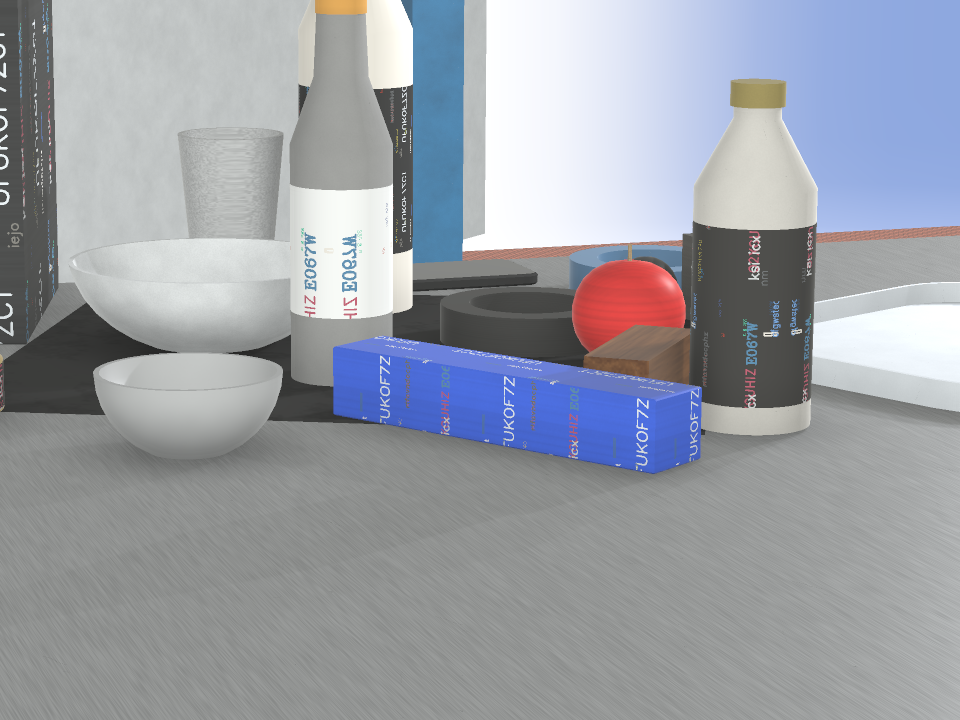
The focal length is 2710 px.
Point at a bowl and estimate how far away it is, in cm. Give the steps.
Pixel: (190, 305)
Edge pixels: (82, 295), (289, 295)
Size in the image = 289 - 82 = 207 px
True size ≈ 13.1 cm
Depth = focal length × true size / size in the image = 2710 × 13.1 / 207 = 171.5 cm
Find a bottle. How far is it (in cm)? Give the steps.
Pixel: (339, 201)
Edge pixels: (290, 193), (392, 193)
Size in the image = 392 - 290 = 102 px
True size ≈ 5.9 cm
Depth = focal length × true size / size in the image = 2710 × 5.9 / 102 = 156.8 cm
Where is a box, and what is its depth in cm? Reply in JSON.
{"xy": [519, 403], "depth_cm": 142.2}
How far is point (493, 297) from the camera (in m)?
1.746
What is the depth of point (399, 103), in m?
1.782
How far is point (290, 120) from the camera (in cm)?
605.2
